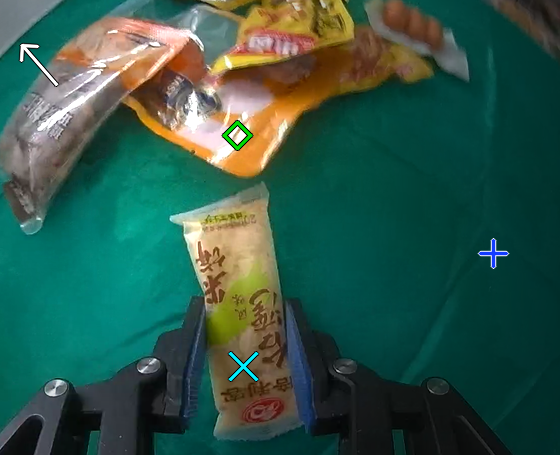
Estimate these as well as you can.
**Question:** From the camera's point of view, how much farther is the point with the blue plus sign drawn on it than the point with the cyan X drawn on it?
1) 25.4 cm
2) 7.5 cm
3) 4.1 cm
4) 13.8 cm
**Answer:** 3

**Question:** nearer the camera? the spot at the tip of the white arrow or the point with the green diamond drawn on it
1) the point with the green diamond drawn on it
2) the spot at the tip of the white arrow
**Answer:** 1

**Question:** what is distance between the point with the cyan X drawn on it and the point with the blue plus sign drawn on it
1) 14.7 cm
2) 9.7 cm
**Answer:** 1

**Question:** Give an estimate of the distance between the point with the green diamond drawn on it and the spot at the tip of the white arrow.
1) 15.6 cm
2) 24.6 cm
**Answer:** 2

